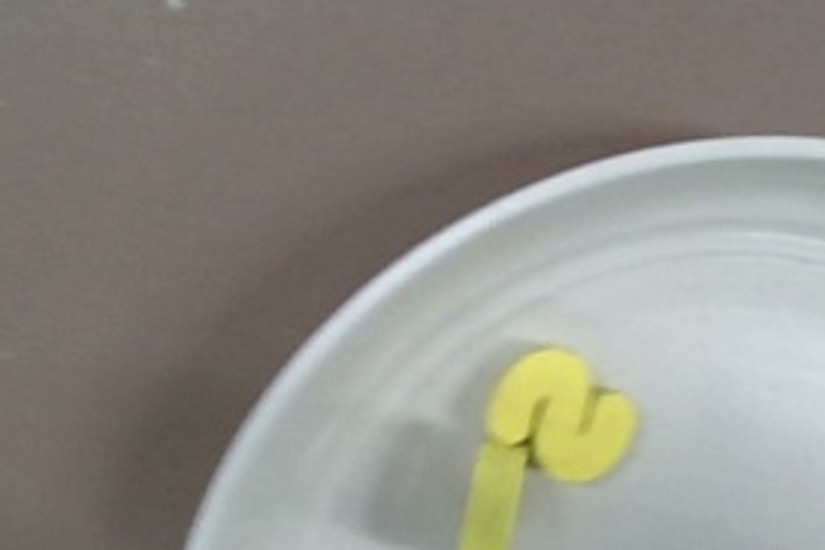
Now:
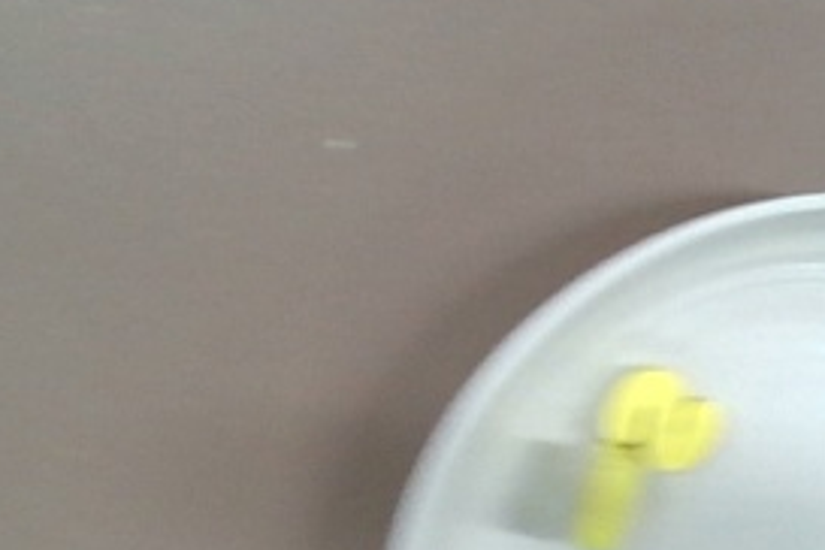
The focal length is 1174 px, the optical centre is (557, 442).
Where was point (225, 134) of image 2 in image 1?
out of view
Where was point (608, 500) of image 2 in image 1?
[491, 509]
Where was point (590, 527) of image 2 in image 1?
[469, 541]
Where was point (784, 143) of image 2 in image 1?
[751, 76]
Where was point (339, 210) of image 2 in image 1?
[172, 103]
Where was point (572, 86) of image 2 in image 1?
out of view
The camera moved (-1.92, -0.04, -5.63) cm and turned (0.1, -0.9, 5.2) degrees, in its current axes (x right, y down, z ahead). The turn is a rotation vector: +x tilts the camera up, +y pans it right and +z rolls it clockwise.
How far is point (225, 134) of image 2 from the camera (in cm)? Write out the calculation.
Match in image 1: out of view, so can't triangulate
Depth ≈ 24.6 cm
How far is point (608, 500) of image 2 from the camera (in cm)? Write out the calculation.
Match in image 1: (491, 509)
Lens distortion: small
Corrected for the turn = (491, 509) rotated by (-0.1, 0.9, -5.2) degrees = (516, 516)
Disparity in x = 516 - 608 = -92 px
Pixels from centre = 516 - 557 = -41 px
Depth = (focal length × move right - pixels from centre × move ahead) / disparity = (1174 × (-1.92) - (-41) × (-5.63)) / (-92) = (-2254.08 - 230.83) / (-92) = -2484.91 / (-92) = 27.0 cm
